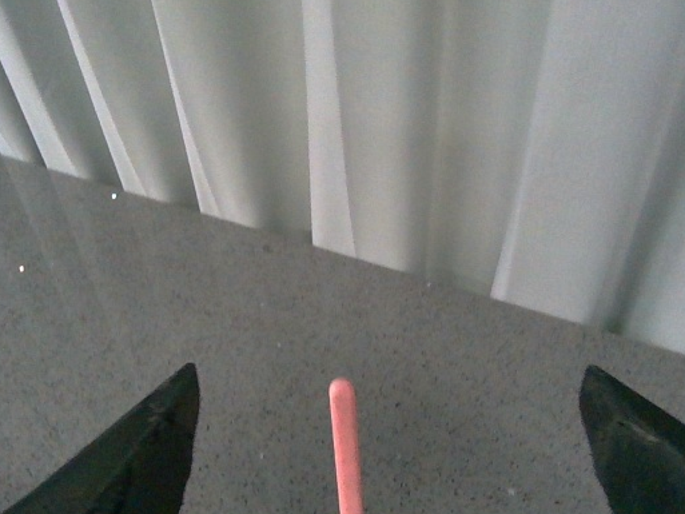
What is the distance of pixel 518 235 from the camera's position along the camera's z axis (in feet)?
1.442

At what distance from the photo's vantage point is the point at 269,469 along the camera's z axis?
36.4 centimetres

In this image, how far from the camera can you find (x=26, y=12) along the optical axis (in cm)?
59.1

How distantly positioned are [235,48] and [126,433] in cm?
47.4

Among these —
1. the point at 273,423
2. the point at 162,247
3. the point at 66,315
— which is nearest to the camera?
the point at 273,423

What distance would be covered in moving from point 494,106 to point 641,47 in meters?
0.123

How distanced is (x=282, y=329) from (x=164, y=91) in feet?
0.987

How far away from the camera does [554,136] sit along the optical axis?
37.3 cm

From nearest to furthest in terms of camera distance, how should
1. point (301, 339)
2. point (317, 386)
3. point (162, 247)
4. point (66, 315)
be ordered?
point (317, 386)
point (301, 339)
point (66, 315)
point (162, 247)

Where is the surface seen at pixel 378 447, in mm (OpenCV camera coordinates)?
(25, 134, 371)

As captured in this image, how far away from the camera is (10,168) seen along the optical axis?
0.798 m

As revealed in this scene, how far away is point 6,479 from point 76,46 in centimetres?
42.1

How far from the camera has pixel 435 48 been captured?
0.429m

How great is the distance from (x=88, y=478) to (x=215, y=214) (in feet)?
1.904

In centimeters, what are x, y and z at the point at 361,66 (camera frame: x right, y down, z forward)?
(1.4, -14.7, 41.0)

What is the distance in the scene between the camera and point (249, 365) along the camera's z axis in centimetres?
44.4

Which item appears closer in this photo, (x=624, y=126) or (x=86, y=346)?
(x=624, y=126)

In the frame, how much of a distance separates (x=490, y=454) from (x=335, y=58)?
0.307 m

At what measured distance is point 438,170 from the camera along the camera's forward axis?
0.513 meters

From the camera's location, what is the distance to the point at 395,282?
520mm

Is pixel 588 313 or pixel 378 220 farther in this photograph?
pixel 378 220

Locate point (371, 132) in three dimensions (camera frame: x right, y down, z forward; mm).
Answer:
(25, -105, 449)

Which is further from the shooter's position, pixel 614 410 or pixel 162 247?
pixel 162 247
